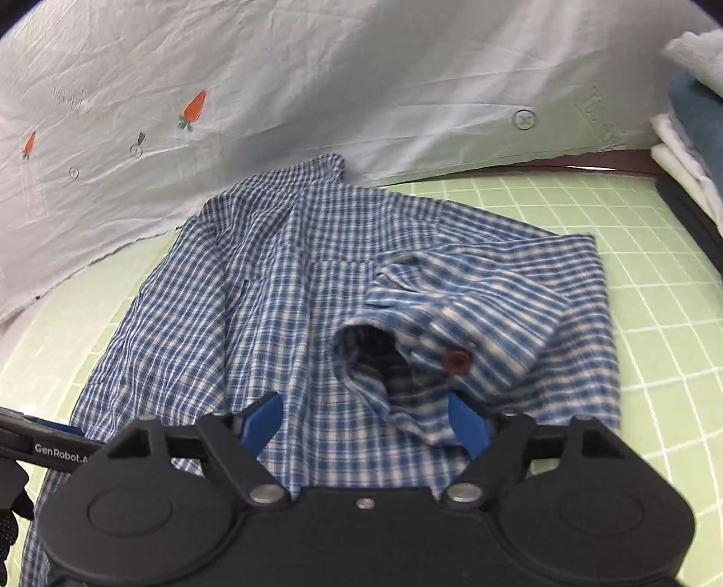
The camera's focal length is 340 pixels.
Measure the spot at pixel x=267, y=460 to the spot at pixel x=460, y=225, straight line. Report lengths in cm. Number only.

24.8

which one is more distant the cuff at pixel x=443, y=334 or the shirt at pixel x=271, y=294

shirt

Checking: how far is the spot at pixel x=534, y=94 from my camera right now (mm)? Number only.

286

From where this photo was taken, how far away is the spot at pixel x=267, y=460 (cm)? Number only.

17.1

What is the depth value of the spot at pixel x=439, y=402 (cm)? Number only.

15.6

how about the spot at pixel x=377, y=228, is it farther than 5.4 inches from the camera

Yes

